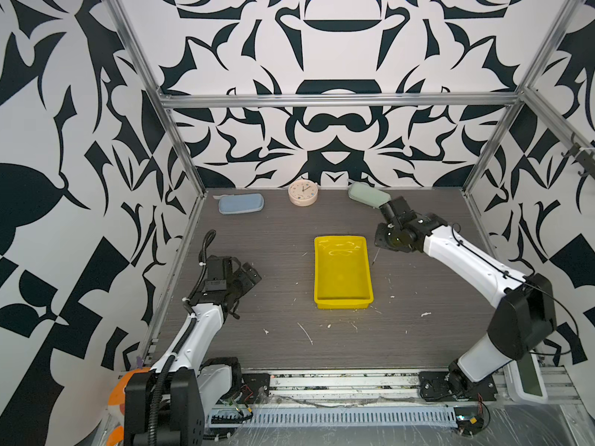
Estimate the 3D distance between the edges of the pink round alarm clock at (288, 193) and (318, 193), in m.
0.125
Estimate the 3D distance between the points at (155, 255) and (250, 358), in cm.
48.2
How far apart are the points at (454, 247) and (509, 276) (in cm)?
10.2
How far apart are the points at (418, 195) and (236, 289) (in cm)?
86.5
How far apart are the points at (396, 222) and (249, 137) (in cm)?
70.2
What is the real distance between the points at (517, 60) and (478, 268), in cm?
76.6
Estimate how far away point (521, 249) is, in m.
0.951
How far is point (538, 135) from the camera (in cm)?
88.8
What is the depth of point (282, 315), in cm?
88.8
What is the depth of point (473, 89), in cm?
94.7
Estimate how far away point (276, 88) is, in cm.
93.9
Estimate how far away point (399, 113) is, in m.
1.017
